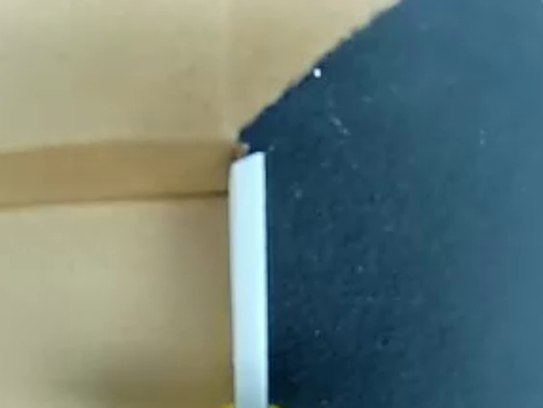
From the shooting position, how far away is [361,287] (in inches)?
4.47

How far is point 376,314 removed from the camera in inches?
4.45

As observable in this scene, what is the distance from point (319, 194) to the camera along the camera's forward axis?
0.12 metres

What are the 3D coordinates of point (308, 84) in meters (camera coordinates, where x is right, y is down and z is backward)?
(0.012, -0.037, -0.119)

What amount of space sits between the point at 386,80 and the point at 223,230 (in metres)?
0.07

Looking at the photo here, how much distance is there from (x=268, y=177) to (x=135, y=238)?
0.04 meters

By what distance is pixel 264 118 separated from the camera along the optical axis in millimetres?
116

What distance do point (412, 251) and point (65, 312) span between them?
0.352ft

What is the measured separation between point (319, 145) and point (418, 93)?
40 mm

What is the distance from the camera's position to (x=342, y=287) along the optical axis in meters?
0.11

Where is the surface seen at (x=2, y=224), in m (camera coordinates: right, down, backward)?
(-0.084, 0.004, -0.105)

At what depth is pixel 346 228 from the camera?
115mm

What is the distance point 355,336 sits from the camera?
11.2cm

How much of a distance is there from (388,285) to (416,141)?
0.05 meters

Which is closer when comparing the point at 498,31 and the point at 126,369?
the point at 126,369

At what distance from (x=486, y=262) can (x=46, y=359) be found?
0.481 ft

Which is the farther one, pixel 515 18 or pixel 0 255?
pixel 515 18

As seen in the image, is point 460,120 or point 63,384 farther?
point 460,120

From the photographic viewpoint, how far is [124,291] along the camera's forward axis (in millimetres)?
107

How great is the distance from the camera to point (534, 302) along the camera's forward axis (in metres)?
0.12

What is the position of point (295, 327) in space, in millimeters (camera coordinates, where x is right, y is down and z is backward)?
(7, 35, -110)
